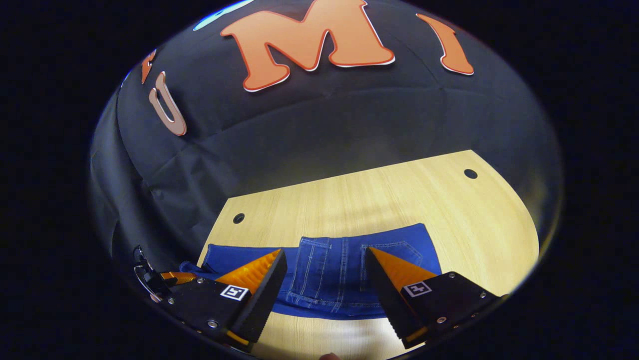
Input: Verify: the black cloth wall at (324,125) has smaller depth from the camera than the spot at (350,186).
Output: yep
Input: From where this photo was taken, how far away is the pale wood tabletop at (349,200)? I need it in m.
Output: Looks like 0.468 metres.
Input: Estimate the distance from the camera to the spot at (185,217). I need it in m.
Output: Roughly 0.709 metres from the viewpoint.
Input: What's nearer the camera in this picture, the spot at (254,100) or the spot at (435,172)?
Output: The spot at (254,100) is the nearer one.
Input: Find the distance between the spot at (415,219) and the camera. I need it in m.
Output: Looks like 0.342 metres.
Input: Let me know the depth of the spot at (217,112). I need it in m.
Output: Roughly 0.370 metres.
